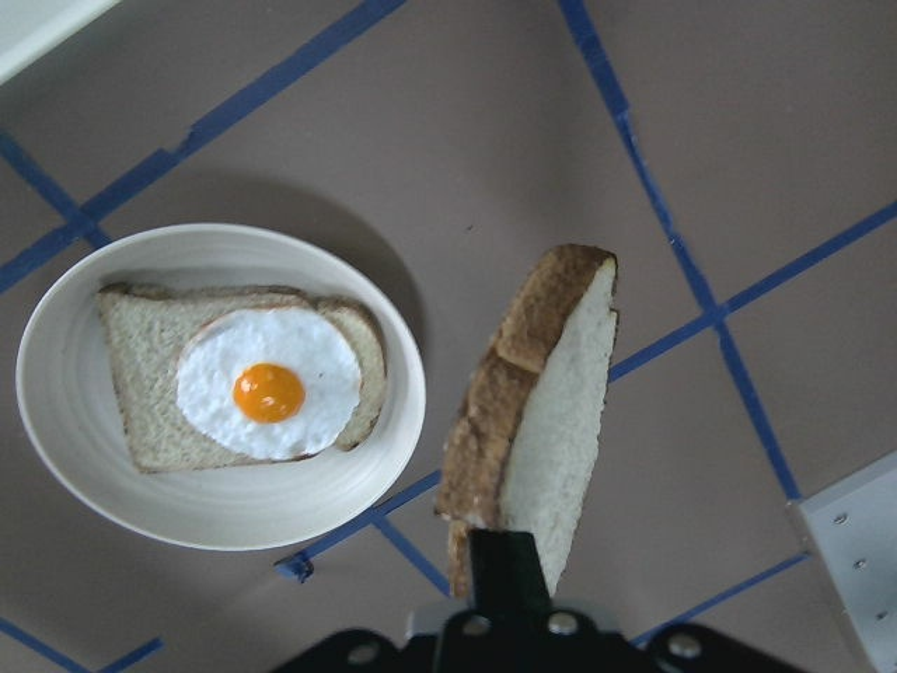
**Question:** If something struck the plate at column 254, row 505 on its right as seen in the photo, would the plate at column 254, row 505 move toward the edge or the middle of the frame? Answer in JSON.
**Answer:** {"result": "the edge"}

**Question:** Suppose a fan blew on the plate at column 254, row 505 from the side that faces the centre of the picture. Which way would it get pushed, right or left? Answer in JSON.
**Answer:** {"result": "left"}

